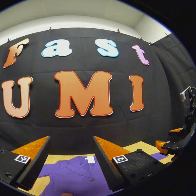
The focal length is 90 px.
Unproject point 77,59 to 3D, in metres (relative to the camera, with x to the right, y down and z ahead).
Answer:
(-0.130, -0.328, 0.571)

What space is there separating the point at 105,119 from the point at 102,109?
89 millimetres

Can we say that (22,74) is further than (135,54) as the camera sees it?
No

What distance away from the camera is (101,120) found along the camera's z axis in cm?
59.6

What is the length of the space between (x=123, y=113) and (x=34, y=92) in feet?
2.169

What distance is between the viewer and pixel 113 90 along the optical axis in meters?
0.613

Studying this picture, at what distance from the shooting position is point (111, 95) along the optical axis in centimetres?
60.8

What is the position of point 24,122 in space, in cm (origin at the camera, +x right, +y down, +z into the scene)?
(-50.9, 20.2, 42.8)

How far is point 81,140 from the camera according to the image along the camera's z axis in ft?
1.861

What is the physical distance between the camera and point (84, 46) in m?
0.602

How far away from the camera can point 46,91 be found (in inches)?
19.15

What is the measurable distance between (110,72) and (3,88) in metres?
0.859

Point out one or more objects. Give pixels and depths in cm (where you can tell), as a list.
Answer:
- white tag (90,159): 52.7 cm
- table (57,158): 49.2 cm
- purple garment (74,177)

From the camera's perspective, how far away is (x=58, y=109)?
1.660 feet

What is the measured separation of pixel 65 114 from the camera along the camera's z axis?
1.696 feet

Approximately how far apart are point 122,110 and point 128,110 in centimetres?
5.1

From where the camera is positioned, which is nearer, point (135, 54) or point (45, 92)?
point (45, 92)
